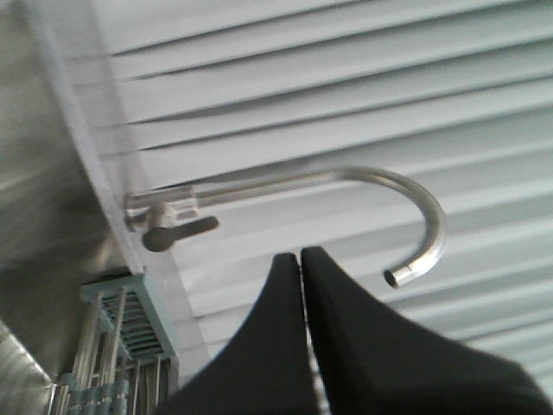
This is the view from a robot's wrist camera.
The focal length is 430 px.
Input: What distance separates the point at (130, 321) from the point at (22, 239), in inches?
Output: 8 in
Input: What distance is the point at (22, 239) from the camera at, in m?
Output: 0.50 m
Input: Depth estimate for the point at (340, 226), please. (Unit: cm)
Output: 81 cm
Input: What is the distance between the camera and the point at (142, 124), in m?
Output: 0.66 m
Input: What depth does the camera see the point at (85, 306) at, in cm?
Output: 57 cm
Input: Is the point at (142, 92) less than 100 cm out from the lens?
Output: yes
